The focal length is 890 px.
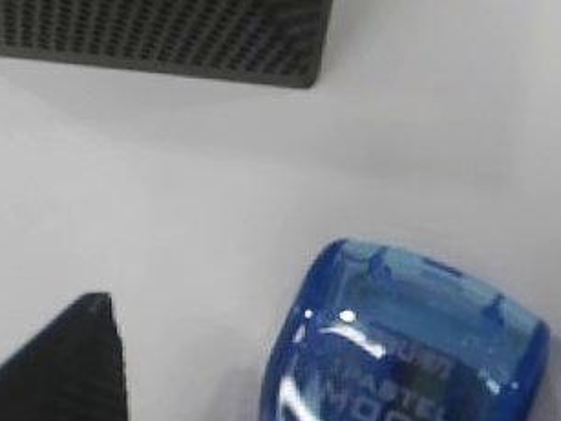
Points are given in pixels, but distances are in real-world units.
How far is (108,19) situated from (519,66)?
0.226 feet

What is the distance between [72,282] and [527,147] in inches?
3.20

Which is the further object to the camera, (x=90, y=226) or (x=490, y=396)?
(x=90, y=226)

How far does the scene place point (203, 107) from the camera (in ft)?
0.533

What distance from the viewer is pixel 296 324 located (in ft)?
0.438

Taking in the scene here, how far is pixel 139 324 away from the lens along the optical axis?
156 mm

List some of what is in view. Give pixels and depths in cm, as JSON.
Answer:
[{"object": "blue pencil sharpener", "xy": [401, 398], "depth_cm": 12.7}]

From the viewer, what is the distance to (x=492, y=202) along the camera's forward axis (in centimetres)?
14.6

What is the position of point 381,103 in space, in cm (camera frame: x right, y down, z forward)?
(1.7, -1.9, 15.5)

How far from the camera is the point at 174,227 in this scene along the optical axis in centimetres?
15.8

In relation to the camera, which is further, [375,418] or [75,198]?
[75,198]

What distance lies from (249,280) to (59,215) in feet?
0.123

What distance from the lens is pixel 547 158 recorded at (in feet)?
0.476

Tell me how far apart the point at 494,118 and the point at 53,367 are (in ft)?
0.277

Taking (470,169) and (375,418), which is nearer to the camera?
(375,418)

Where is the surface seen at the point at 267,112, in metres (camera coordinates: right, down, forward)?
(-0.002, -0.017, 0.159)

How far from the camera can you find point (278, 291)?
0.496 feet

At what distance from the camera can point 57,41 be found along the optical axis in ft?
0.527
